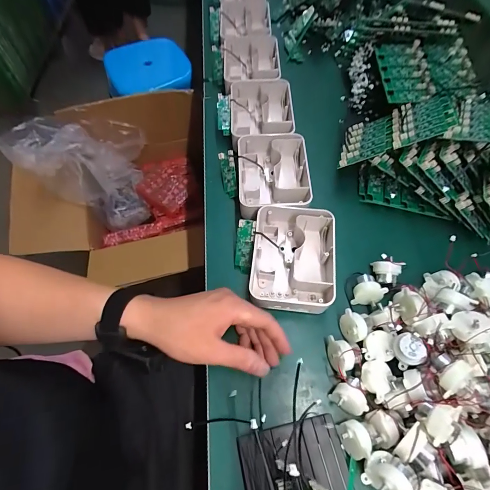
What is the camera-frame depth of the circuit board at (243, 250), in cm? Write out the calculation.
Edges: (247, 219), (241, 272)
Actual size parallel to the image plane ≈ 6.9 cm
Size in pixels = √((247 - 241)² + (272 - 219)²) = 53 px
Focal length ≈ 310 px
Distance = focal length · actual size / size in pixels = 310 · 6.9 / 53 = 40.4 cm
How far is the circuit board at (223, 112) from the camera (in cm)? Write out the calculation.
Edges: (222, 95), (224, 136)
Actual size parallel to the image plane ≈ 6.7 cm
Size in pixels = √((224 - 222)² + (136 - 95)²) = 41 px
Distance = focal length · actual size / size in pixels = 310 · 6.7 / 41 = 50.7 cm
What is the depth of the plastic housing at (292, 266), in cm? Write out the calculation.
Edges: (292, 206), (292, 312)
Actual size parallel to the image plane ≈ 13.4 cm
Size in pixels = 312 - 206 = 106 px
Distance = focal length · actual size / size in pixels = 310 · 13.4 / 106 = 39.2 cm
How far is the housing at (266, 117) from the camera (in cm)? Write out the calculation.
Edges: (235, 82), (235, 149)
Actual size parallel to the image plane ≈ 10.9 cm
Size in pixels = 149 - 82 = 67 px
Distance = focal length · actual size / size in pixels = 310 · 10.9 / 67 = 50.4 cm
